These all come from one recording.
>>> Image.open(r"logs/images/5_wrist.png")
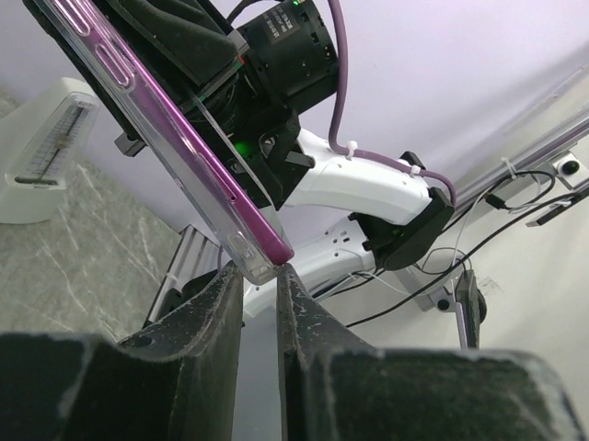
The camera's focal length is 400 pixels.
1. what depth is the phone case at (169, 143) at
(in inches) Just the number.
4.7
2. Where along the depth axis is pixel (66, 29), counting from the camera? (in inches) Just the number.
4.3
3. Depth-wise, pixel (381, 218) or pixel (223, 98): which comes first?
pixel (223, 98)
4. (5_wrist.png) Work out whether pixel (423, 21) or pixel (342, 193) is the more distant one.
pixel (423, 21)
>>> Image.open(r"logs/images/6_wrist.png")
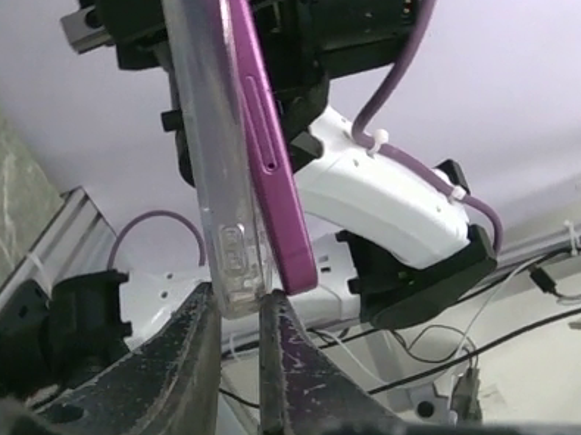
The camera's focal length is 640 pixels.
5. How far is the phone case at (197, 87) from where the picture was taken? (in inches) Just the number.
4.7
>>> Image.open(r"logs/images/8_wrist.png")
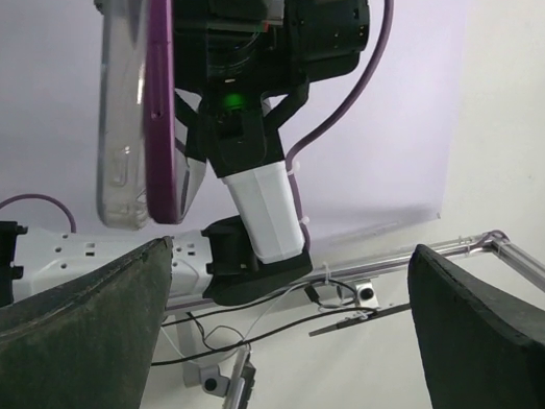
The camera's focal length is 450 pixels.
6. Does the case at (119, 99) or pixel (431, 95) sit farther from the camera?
pixel (431, 95)
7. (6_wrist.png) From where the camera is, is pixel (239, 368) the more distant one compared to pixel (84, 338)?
yes
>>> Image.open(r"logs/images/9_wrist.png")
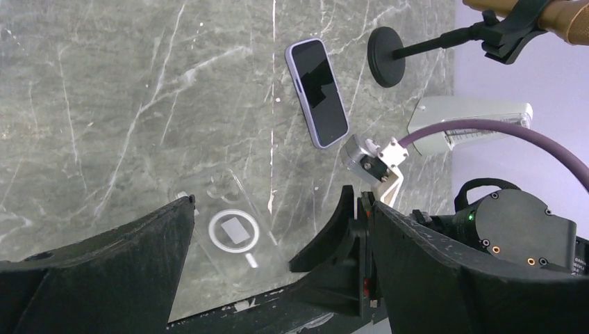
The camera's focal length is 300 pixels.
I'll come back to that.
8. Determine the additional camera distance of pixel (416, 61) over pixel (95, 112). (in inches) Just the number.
15.1
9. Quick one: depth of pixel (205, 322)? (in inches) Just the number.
13.3
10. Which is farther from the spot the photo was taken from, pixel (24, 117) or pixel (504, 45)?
pixel (504, 45)
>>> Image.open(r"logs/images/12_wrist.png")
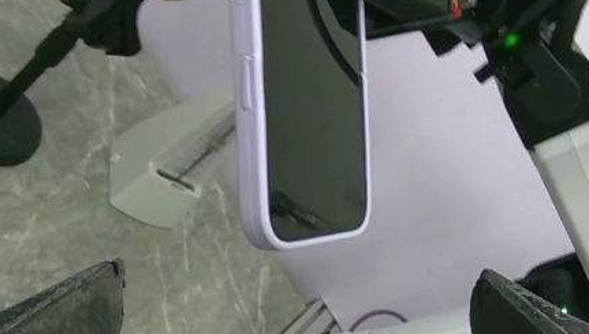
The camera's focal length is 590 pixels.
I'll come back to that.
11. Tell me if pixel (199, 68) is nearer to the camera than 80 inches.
yes
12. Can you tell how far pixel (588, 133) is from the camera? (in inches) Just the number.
15.1
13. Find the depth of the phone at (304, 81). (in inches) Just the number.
8.6
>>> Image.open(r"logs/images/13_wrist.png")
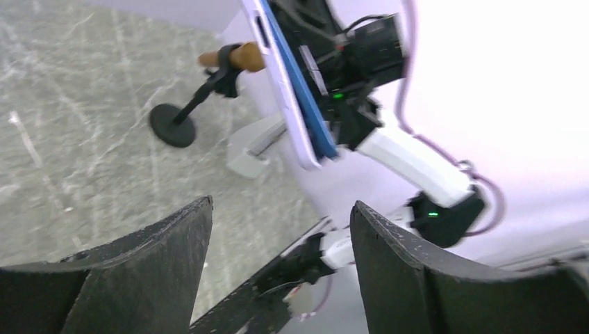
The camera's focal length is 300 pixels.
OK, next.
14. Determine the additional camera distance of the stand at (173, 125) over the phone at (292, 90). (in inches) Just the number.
18.2
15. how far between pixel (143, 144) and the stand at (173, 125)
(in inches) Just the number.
3.3
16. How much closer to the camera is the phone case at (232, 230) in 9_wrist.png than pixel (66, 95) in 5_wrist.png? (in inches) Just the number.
2.9
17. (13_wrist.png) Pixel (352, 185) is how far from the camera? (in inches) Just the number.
34.9
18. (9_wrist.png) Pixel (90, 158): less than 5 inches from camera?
no
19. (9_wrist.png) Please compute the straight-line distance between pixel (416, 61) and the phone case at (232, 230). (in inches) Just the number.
21.4
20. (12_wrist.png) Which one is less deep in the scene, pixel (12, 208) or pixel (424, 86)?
pixel (12, 208)
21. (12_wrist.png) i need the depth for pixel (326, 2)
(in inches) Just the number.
9.4
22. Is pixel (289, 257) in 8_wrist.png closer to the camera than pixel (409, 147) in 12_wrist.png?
yes
